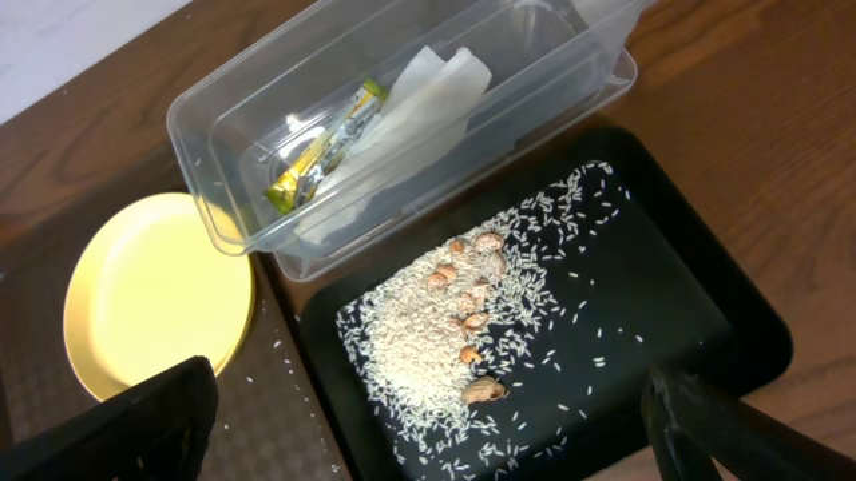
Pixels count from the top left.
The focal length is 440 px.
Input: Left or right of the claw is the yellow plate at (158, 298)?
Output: Left, as far as I can tell.
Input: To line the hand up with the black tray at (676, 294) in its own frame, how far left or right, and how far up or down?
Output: Go 6.8 inches right and 3.4 inches down.
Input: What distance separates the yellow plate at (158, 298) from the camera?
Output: It's about 15.1 inches away.
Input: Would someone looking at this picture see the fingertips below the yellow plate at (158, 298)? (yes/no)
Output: Yes.
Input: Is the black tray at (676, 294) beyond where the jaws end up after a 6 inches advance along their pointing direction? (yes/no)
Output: yes
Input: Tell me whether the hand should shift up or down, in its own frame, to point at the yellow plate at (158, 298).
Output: Move down.
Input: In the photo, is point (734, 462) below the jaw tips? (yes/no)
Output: Yes.
